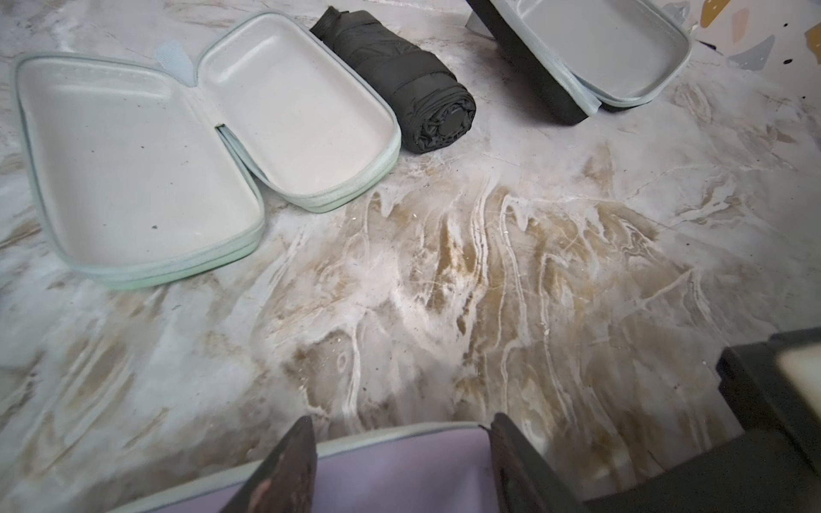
Question: I need to point straight at the mint green clamshell sleeve at 200,146. How much left/right, how much up/down? Give it in mm.
Answer: left by 134 mm; up by 69 mm

Question: Would you say the black folded fabric umbrella at 400,84 is less than 100 mm from the gripper's fingertips? Write 1 for yes and 0 for no.
Answer: 0

Question: Along the tool's pointing axis, how far past the tip is the mint green clamshell sleeve at 200,146? Give it in mm.
Answer: about 139 mm

